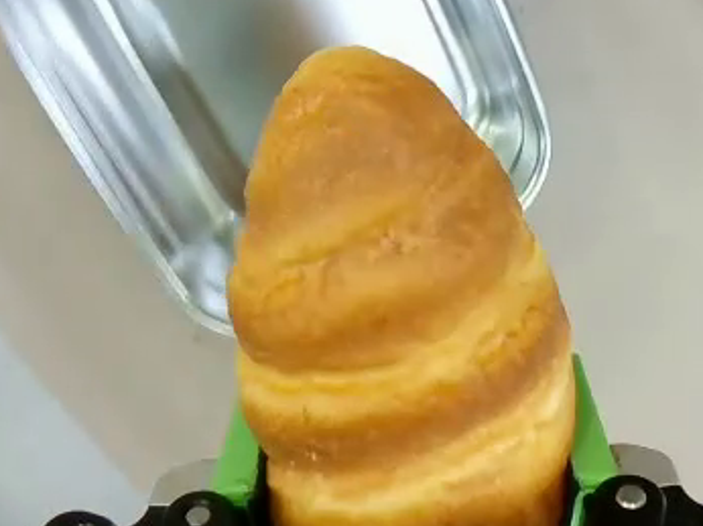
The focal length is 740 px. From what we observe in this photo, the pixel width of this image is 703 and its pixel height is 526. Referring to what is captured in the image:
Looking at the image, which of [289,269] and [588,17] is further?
[588,17]

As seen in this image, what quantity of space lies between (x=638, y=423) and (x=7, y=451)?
1.469 m

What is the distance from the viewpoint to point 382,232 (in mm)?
102

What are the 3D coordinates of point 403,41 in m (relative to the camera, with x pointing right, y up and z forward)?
(0.018, 0.077, 0.249)

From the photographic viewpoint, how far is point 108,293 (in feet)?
0.961

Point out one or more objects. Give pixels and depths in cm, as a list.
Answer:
- bread (397, 354): 10.4 cm

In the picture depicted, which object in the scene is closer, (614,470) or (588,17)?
(614,470)

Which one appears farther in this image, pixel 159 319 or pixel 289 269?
pixel 159 319

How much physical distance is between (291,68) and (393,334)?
17.1 cm

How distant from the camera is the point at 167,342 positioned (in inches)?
12.05

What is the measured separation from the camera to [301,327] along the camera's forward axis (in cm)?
10.5

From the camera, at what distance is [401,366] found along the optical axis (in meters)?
0.105

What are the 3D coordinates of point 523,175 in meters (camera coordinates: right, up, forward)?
(0.054, 0.027, 0.226)

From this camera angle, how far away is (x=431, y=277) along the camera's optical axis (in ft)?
0.336

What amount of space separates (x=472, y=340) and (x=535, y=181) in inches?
5.12

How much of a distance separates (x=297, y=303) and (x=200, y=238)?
0.184 meters

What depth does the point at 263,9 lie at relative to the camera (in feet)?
0.793

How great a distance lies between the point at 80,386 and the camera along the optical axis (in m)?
0.315
